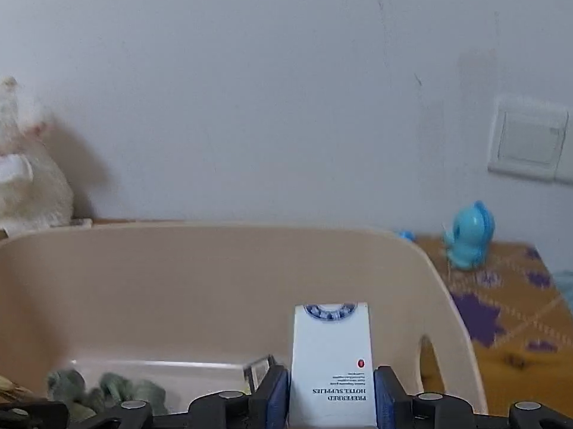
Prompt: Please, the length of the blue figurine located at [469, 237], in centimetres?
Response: 7.7 cm

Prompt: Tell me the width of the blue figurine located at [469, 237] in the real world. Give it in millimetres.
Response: 44 mm

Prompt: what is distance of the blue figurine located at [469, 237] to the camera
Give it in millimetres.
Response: 453 mm

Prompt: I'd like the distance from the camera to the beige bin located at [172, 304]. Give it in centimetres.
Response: 30.1 cm

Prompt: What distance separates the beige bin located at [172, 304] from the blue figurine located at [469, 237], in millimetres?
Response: 305 mm

